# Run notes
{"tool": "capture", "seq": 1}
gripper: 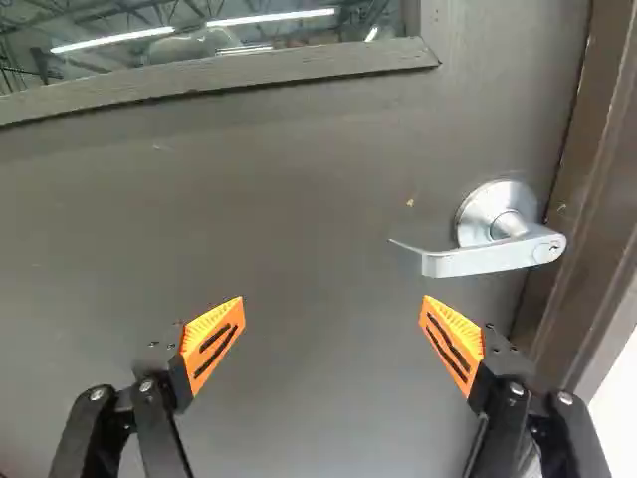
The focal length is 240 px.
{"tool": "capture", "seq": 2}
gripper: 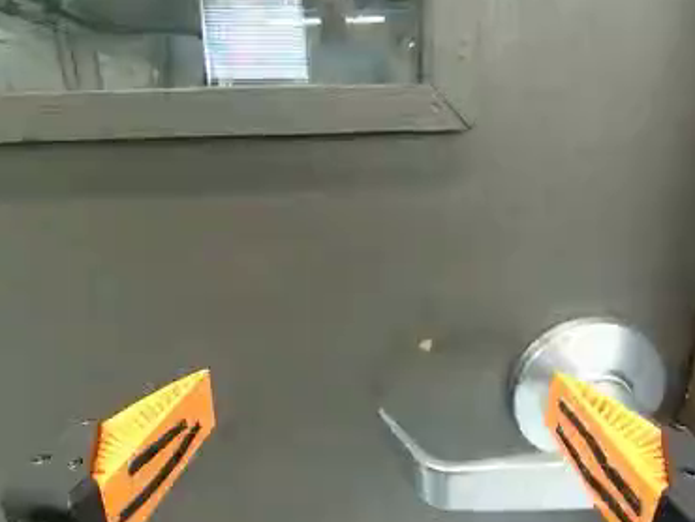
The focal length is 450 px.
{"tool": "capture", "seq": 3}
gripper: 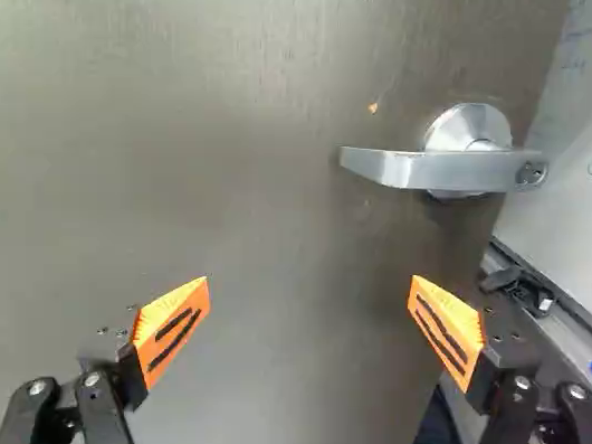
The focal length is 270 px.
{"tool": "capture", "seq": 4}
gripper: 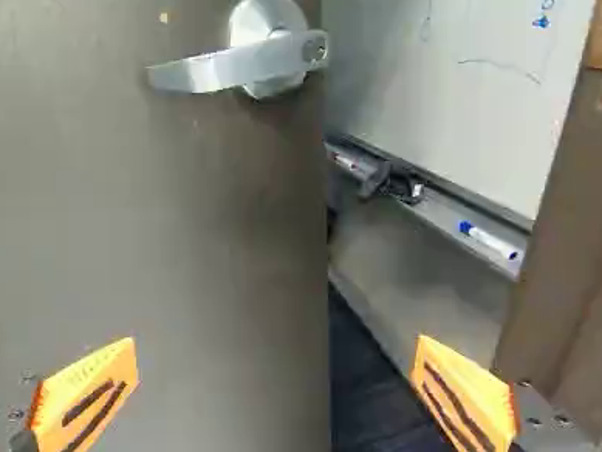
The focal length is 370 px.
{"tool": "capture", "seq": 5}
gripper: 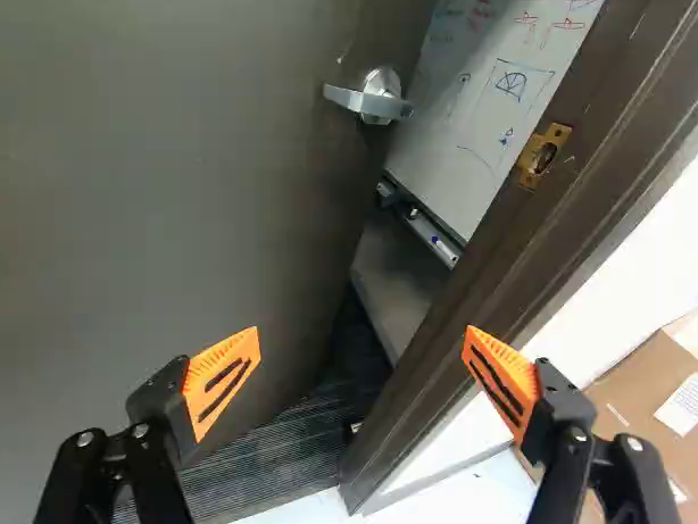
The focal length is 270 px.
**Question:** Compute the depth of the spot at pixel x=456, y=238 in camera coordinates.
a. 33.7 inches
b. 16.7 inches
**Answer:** a

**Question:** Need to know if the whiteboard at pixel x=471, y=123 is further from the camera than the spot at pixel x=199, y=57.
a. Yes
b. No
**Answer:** a

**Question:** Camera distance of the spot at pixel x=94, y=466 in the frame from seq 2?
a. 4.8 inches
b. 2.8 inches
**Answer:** a

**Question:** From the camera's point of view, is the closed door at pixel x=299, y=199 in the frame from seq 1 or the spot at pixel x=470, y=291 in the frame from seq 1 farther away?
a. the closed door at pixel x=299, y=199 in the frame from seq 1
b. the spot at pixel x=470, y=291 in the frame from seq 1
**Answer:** b

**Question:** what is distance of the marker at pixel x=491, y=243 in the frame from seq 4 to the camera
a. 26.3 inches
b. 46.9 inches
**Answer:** a

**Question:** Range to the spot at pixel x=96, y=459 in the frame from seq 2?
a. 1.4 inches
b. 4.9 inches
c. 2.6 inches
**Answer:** b

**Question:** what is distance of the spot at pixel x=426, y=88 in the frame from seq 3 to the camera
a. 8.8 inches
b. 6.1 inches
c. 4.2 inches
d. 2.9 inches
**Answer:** a

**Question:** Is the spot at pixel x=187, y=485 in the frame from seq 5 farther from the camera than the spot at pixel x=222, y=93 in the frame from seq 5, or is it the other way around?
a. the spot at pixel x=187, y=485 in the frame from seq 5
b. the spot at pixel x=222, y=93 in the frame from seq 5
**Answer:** a

